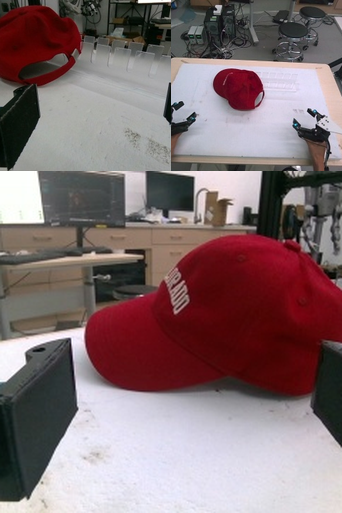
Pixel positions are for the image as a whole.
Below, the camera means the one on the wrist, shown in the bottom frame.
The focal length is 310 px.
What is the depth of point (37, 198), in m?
1.446
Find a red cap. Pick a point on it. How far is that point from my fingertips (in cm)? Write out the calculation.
Where the fingertips would meet: pixel (191, 359), depth ≈ 11.2 cm
Red cap: pixel (240, 314), depth ≈ 24.1 cm
Forward = object depth − fingertip depth = 24.1 − 11.2 = 12.9 cm
Right of the fingertips ≈ 5.0 cm
Down from the fingertips ≈ -2.8 cm
Total distance = √(forward² + right² + down²) = √(12.9² + 5.0² + (-2.8)²) = 14.1 cm
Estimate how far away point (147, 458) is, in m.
0.191
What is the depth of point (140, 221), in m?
2.656
